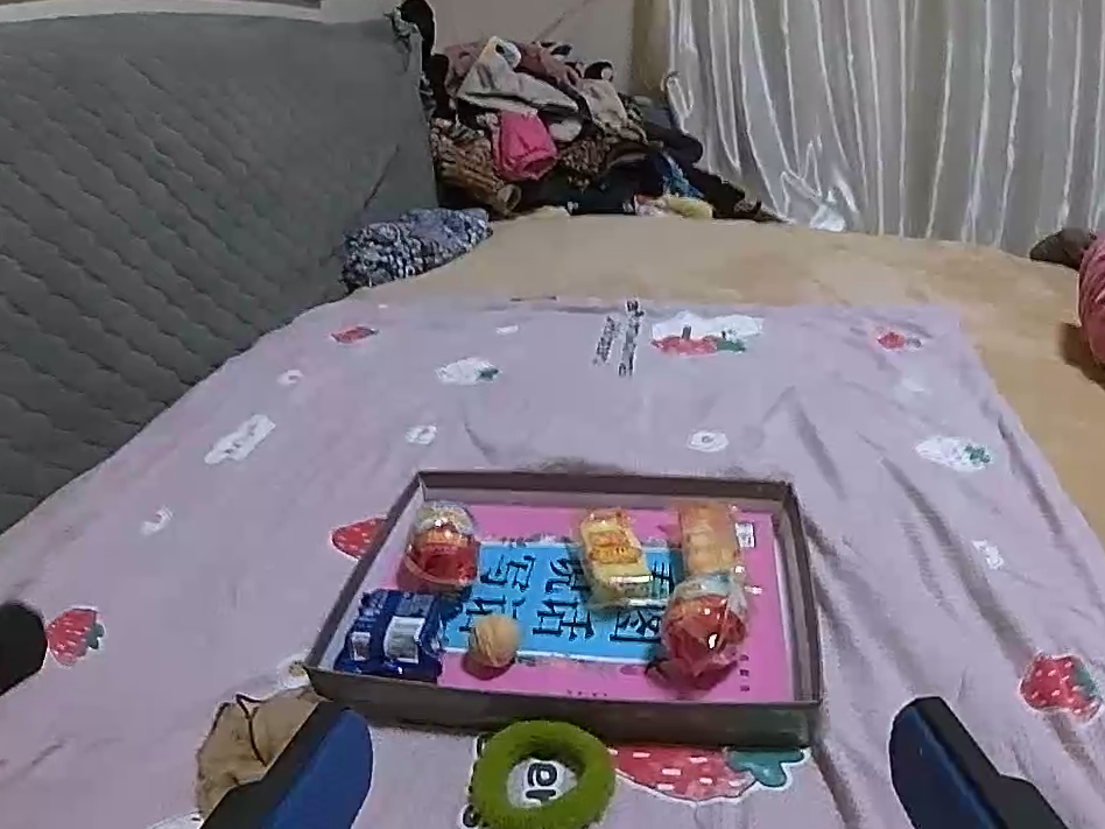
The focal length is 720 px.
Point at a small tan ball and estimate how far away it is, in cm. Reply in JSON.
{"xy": [497, 633], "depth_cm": 41.9}
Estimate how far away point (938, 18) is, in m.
2.009
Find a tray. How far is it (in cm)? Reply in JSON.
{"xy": [581, 671], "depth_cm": 42.8}
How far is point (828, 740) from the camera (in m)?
0.370
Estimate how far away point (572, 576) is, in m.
0.503
